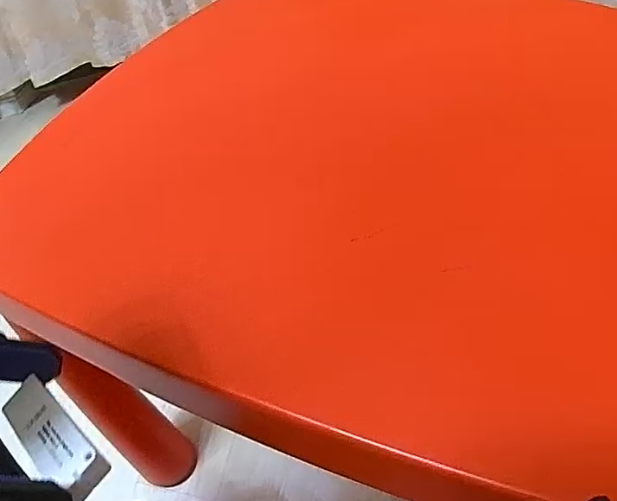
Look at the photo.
1. How far is it from the spot at pixel (183, 437) over to the orange table seen at (452, 236)?
Approximately 563 mm.
2. What distance separates the orange table seen at (452, 236) from the camera?
Approximately 262 mm.
3. Can you tell how far the spot at pixel (601, 43) is from the camera?
Approximately 405 mm.
